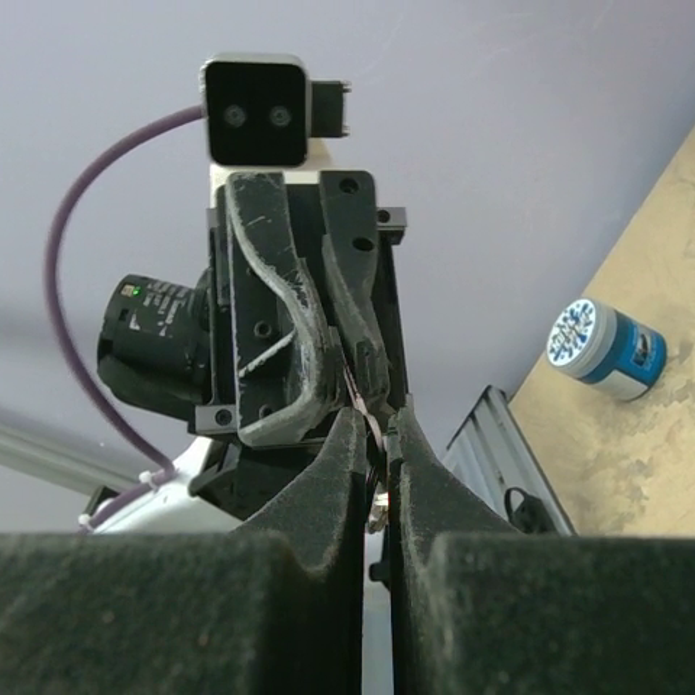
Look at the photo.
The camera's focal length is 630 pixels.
<question>How wide is the small blue-white jar at pixel (605,348) where the fingers would close on it? Round it. Tell me briefly.</question>
<answer>About 6 cm.</answer>
<question>The small blue-white jar at pixel (605,348) — real length? Round it. Answer in a sentence.</question>
<answer>I'd say 9 cm.</answer>
